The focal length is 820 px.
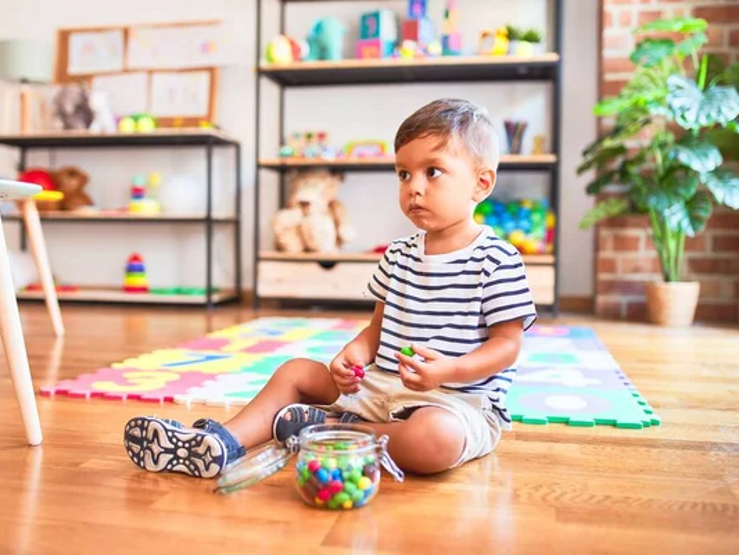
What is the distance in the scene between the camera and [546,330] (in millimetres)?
2672

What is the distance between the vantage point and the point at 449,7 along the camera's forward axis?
3.34 m

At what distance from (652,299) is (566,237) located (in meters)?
0.60

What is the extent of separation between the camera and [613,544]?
0.84m

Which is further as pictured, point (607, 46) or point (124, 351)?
point (607, 46)

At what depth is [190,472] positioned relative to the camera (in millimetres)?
1047

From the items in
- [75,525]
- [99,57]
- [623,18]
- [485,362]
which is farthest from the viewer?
[99,57]

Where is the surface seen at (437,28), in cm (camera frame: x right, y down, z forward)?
(29, -108, 356)

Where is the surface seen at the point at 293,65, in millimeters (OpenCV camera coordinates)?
(-303, -840, 3261)

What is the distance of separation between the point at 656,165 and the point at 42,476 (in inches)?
98.1

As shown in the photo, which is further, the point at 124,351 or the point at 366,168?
the point at 366,168

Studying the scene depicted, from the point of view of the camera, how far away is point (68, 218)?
3577 mm

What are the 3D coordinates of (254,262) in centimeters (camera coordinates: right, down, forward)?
(-49, -6, 348)

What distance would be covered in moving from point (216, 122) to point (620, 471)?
9.69 feet

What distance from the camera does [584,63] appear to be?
3.44m

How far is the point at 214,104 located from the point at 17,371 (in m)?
2.68

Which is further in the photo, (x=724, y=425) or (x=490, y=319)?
(x=724, y=425)

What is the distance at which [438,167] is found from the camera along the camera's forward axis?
111cm

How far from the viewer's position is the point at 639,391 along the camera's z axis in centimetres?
168

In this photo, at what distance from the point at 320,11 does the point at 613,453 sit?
2.89 meters

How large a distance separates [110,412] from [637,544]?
36.5 inches

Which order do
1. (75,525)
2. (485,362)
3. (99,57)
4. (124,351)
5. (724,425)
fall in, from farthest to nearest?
(99,57), (124,351), (724,425), (485,362), (75,525)

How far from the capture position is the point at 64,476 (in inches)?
41.3
